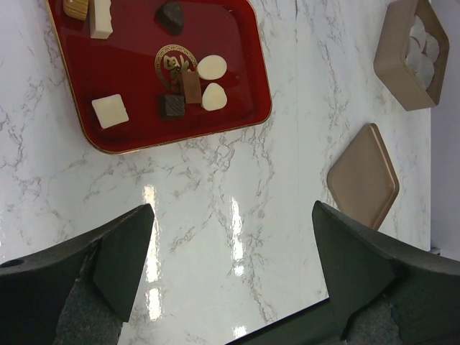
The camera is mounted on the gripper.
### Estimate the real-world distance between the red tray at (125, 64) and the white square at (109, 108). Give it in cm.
~5.8 centimetres

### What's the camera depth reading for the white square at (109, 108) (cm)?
~26.8 centimetres

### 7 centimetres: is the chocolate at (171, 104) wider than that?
nope

